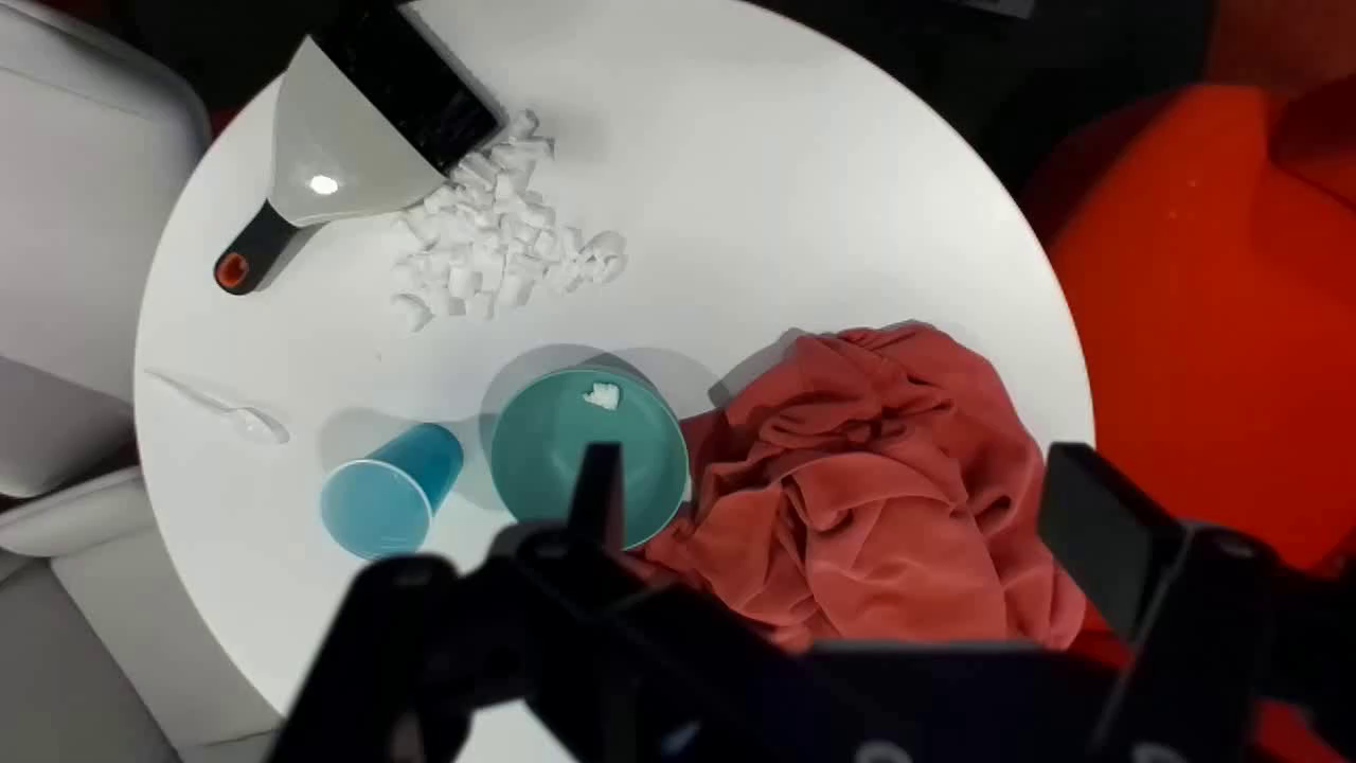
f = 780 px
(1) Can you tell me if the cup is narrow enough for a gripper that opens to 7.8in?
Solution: Yes
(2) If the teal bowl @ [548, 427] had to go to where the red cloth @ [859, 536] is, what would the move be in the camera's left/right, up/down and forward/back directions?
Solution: 10.5in right, then 3.3in down, then 3.5in back
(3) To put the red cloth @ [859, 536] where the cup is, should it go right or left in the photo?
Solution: Left
